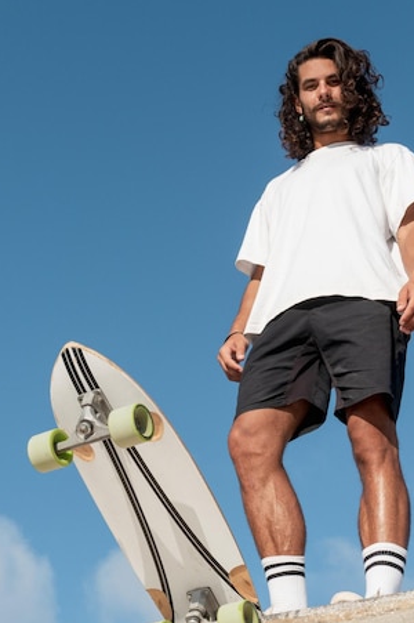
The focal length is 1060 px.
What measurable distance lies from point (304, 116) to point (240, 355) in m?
1.16

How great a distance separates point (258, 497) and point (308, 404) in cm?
42

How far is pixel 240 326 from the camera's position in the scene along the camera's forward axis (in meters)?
4.32

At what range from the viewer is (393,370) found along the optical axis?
375 centimetres

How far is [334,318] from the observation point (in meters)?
3.88

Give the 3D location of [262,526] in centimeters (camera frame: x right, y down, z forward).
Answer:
(19, 74, 363)

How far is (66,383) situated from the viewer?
3.83 meters

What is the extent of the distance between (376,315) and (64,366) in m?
1.15

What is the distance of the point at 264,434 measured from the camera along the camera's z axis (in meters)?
3.76

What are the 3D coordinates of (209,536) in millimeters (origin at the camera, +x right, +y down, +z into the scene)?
(7, 789, 3683)

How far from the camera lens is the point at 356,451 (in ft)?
12.1

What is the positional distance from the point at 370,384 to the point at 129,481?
960 millimetres

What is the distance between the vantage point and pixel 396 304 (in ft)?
12.8

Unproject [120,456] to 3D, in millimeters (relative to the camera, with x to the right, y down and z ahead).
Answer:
(-321, 539, 3913)

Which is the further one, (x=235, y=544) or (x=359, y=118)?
(x=359, y=118)

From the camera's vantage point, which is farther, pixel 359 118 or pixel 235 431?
pixel 359 118

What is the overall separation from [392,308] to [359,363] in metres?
0.31

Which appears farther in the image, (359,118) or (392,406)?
(359,118)

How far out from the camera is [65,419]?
3841 mm

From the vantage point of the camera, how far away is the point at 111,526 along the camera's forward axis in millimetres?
3941

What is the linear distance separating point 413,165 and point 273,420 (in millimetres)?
1251
